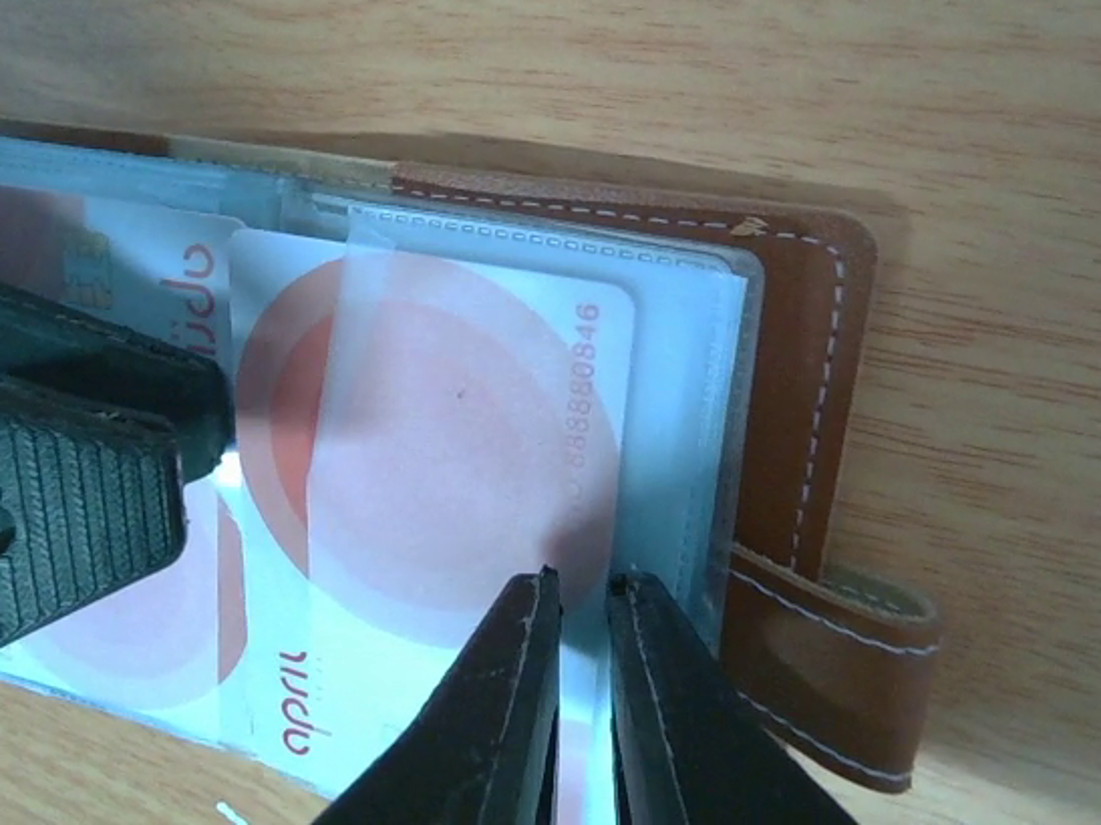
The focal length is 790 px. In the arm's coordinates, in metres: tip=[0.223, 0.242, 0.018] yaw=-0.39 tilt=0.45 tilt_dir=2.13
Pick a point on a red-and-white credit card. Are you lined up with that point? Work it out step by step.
Red-and-white credit card: pixel (447, 443)
Spot straight below the gripper: (585, 616)
Error right in the image: about -0.018 m
Error up in the image: about 0.020 m
Image right, in the arm's axes = (cos(yaw), sin(yaw)) = (cos(-0.39), sin(-0.39)) = (0.925, -0.380)
Image up, in the arm's axes = (-sin(yaw), cos(yaw)) = (0.380, 0.925)
Move = error right * image right + error up * image up = -0.018 * (0.925, -0.380) + 0.020 * (0.380, 0.925) = (-0.009, 0.025) m
Target = tip + move = (0.223, 0.242) + (-0.009, 0.025) = (0.214, 0.267) m
Distance to move = sqrt((-0.009)^2 + 0.025^2) = 0.027 m
Lined up (within 0.02 m)? 0.027 >= 0.02, so no
